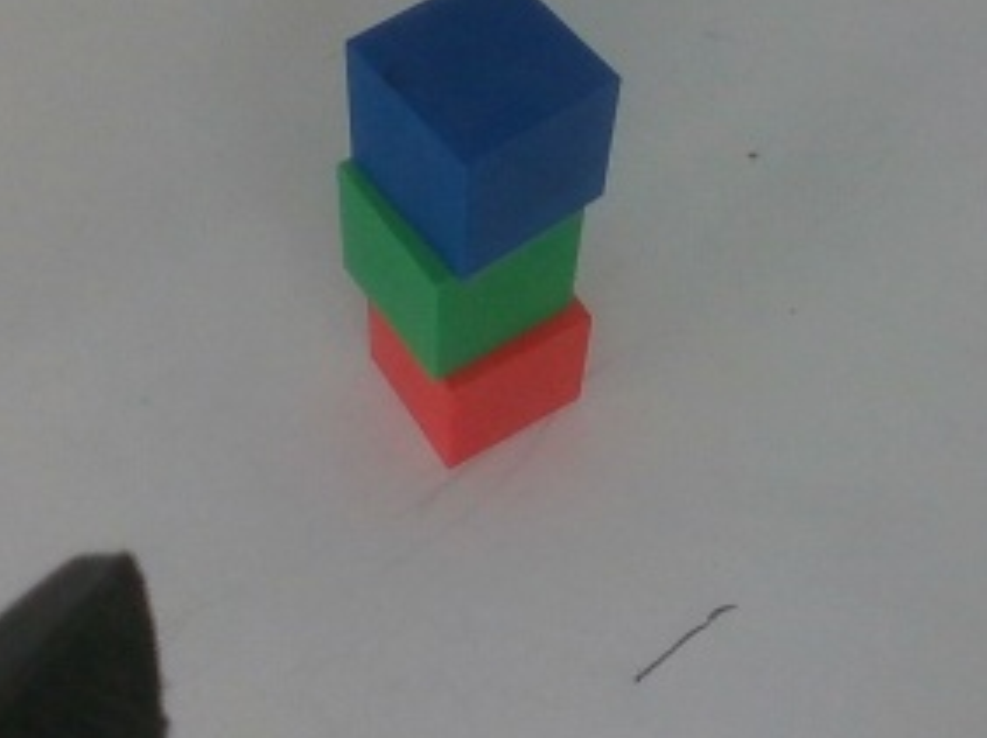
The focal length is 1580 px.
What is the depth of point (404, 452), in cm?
51.5
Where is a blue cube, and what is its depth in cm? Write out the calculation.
Position in the image: (481, 85)
Opposite edges: (417, 6), (551, 224)
Size in the image = √((551 - 417)² + (224 - 6)²) = 256 px
Physical size ≈ 6.9 cm
Depth = focal length × physical size / size in the image = 1580 × 6.9 / 256 = 42.6 cm
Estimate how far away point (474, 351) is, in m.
0.471
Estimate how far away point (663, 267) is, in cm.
57.1
